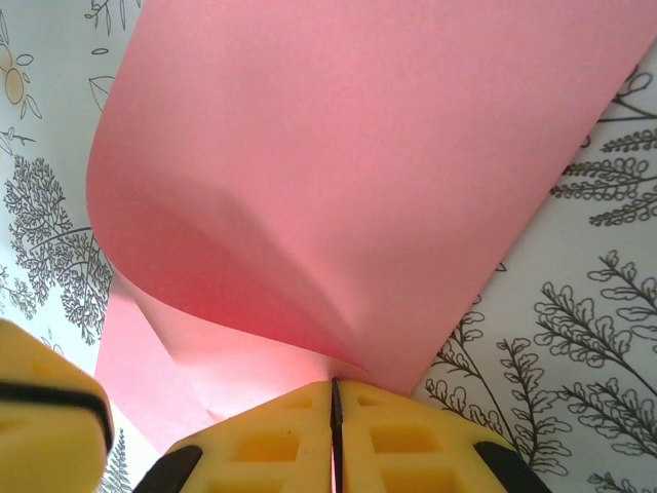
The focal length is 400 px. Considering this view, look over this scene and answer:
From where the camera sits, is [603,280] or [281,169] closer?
[603,280]

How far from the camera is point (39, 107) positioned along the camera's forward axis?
133 millimetres

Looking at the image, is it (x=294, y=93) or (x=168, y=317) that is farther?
(x=168, y=317)

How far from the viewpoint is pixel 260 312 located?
100 millimetres

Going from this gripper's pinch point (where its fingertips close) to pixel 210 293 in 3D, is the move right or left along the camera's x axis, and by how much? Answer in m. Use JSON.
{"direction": "left", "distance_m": 0.033}

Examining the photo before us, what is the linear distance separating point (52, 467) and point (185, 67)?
3.40 inches

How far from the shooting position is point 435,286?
3.00 inches

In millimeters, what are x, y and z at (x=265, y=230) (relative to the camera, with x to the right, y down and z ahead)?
(-15, -4, 94)

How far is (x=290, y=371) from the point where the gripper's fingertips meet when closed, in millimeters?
13

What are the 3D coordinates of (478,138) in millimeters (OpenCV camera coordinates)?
(25, -18, 67)

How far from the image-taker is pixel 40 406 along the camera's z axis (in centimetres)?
7.1

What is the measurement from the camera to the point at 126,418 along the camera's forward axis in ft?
0.48

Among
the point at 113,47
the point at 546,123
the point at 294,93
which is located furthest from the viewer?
the point at 113,47

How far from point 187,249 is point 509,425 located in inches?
3.41

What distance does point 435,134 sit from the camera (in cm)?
7.1

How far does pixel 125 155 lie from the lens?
0.374ft

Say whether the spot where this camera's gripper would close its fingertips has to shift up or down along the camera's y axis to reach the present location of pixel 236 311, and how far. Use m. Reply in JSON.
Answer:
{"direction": "up", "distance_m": 0.019}

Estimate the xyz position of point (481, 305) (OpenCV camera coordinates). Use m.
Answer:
(0.028, 0.011, 0.073)

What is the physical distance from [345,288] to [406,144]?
0.03m

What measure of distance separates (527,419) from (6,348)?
0.10 metres

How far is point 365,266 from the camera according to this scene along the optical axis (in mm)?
83

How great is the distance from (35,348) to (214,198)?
5.1 centimetres

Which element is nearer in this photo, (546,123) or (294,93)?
(546,123)

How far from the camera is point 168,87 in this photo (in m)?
0.10

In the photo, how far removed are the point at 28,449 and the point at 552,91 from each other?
0.10 m

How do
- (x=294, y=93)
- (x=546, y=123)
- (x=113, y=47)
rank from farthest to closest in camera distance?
(x=113, y=47)
(x=294, y=93)
(x=546, y=123)

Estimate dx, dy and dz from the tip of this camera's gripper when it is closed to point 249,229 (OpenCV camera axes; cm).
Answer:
(-2.1, -4.0, 0.3)
